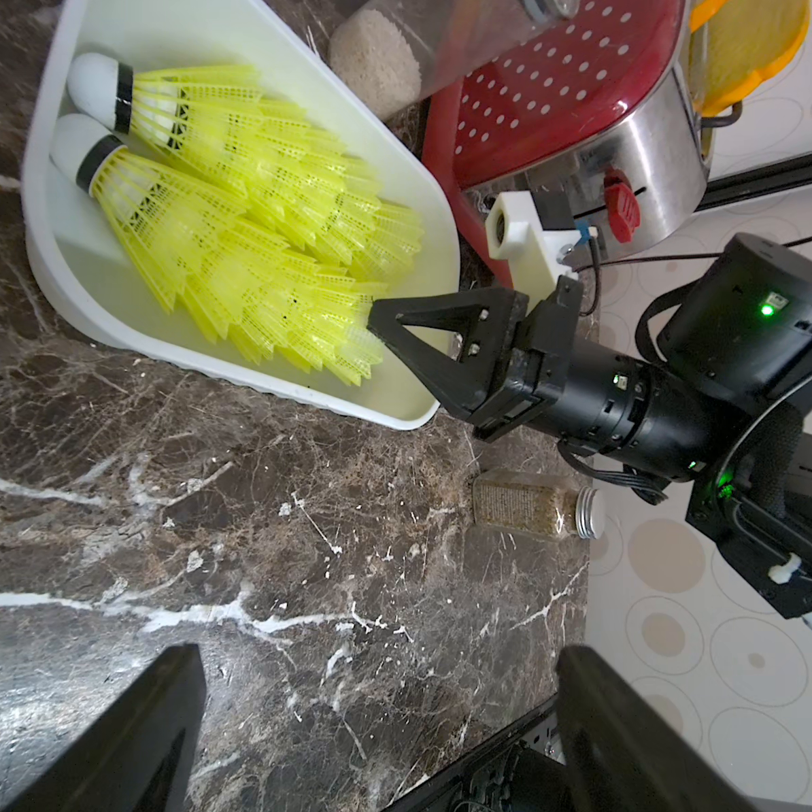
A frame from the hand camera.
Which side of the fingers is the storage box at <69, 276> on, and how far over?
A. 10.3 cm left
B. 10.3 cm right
A. 10.3 cm left

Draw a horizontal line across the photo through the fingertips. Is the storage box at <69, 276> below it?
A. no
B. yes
A. no

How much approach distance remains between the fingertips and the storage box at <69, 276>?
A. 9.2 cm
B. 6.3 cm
A. 9.2 cm

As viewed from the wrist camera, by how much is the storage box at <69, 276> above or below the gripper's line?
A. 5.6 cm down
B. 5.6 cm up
B. 5.6 cm up

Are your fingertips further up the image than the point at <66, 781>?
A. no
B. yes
B. yes

